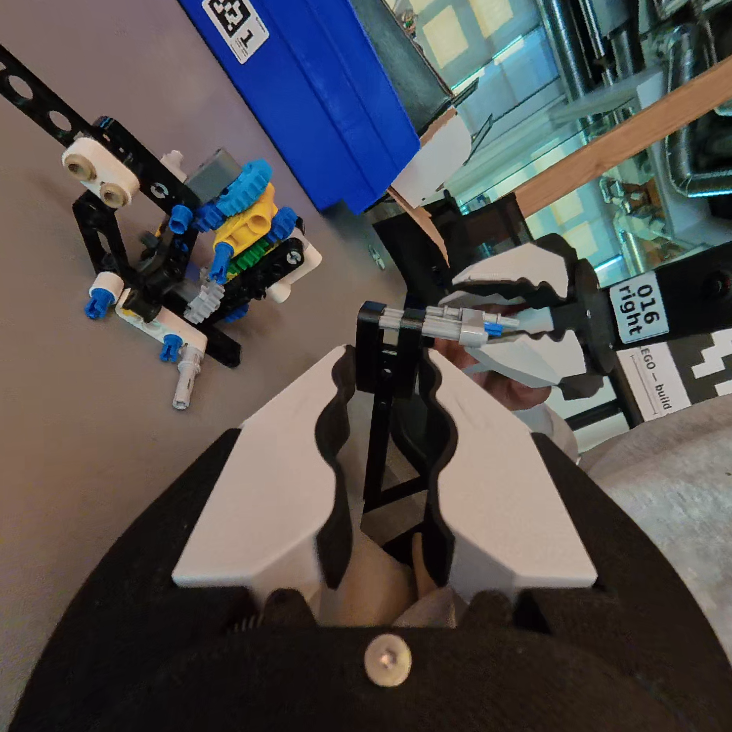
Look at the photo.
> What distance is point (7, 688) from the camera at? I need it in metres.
0.077 m
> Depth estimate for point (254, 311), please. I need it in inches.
8.2 in
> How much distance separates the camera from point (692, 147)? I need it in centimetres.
321.7 cm
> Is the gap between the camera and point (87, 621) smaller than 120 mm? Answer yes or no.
Yes
